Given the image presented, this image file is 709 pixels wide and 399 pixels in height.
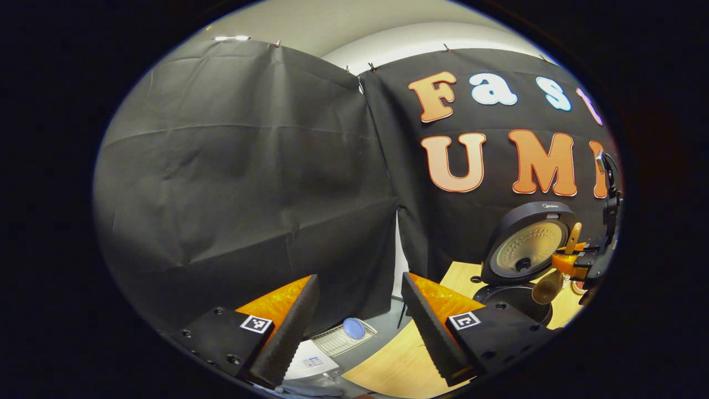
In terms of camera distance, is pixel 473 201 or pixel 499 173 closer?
pixel 499 173

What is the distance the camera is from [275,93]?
1.546 feet

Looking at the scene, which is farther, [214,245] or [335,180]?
[335,180]

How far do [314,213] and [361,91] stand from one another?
1042 millimetres

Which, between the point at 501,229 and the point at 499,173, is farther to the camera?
the point at 499,173

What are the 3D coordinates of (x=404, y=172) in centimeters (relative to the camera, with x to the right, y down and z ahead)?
(28.4, -19.1, 101.1)

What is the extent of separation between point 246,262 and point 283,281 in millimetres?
150

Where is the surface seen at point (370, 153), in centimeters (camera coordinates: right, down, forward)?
(8.1, -29.2, 94.4)

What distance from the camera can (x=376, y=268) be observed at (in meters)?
1.014

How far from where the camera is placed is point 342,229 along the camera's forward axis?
70.6 cm

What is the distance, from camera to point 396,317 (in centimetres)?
122.4

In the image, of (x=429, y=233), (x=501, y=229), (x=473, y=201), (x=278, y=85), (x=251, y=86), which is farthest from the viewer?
(x=429, y=233)

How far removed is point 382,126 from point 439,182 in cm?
52.6

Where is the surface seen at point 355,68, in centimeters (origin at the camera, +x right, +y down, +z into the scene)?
(-0.2, -117.2, 101.8)

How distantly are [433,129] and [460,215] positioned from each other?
20.41 inches

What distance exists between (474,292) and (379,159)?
0.911 metres

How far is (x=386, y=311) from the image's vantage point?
1279 millimetres

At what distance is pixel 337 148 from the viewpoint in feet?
2.393

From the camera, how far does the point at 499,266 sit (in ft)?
0.916

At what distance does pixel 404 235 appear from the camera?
3.634 feet

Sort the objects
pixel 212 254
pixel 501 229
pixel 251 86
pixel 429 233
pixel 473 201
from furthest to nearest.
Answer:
pixel 429 233, pixel 473 201, pixel 251 86, pixel 212 254, pixel 501 229

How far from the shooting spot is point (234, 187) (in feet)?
1.253

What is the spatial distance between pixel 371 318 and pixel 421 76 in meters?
2.075
